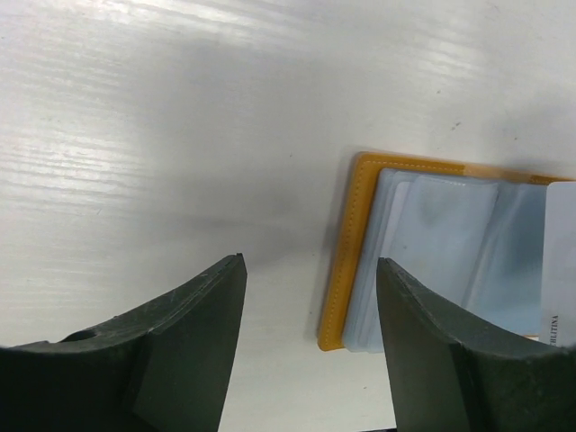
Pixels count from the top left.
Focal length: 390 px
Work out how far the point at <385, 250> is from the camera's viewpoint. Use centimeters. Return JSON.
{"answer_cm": 18.0}

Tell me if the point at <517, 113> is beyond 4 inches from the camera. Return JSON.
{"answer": true}

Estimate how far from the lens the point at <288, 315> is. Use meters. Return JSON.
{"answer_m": 0.195}

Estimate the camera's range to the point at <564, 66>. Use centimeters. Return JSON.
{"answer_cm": 17.5}

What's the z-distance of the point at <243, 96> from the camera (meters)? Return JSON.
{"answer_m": 0.153}

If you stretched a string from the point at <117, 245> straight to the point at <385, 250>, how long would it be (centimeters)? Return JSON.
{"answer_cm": 11.6}

